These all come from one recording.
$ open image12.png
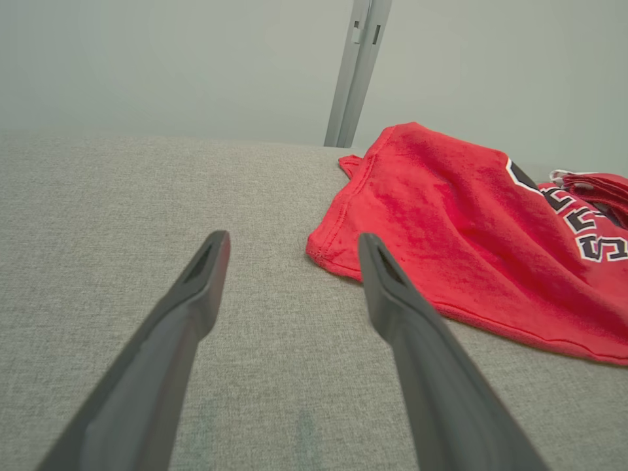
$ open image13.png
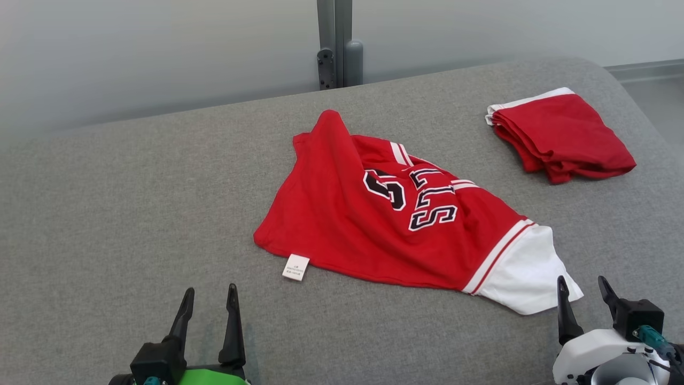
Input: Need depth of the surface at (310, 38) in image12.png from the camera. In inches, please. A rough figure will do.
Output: About 24 inches.
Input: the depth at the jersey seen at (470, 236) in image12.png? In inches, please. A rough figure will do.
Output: About 10 inches.
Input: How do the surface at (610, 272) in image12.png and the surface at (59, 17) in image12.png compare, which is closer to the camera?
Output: The surface at (610, 272) in image12.png.
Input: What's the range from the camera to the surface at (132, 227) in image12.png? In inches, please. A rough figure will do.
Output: About 9 inches.
